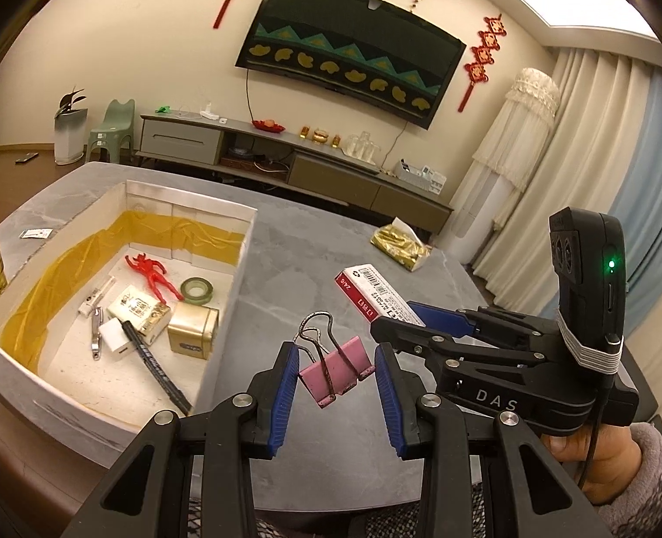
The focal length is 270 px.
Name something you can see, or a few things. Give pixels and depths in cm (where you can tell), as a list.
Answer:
- white cardboard box [225, 303]
- gold tin [192, 333]: 25.0 cm
- pink binder clip [336, 370]: 11.3 cm
- gold tissue pack [399, 248]: 64.7 cm

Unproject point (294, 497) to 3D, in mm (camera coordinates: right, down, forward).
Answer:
(-37, 218, 186)

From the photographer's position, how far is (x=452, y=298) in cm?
60.9

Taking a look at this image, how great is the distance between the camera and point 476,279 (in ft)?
6.567

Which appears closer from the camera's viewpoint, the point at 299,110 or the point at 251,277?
the point at 251,277

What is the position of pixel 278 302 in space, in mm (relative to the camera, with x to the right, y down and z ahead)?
(-80, 50, 401)

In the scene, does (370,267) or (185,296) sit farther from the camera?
(185,296)

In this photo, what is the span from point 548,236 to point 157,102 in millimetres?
2982

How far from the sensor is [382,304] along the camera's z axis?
18.2 centimetres

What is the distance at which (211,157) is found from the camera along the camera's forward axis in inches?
58.64

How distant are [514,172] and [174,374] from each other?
6.808 feet

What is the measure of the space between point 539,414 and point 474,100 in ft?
7.624

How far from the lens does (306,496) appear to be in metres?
0.191

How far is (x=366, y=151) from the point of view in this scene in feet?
5.661

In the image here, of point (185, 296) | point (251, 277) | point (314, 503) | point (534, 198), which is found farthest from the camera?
point (534, 198)

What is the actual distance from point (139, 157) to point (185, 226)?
1.741m

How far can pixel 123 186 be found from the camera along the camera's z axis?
288 mm

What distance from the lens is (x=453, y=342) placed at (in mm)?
134
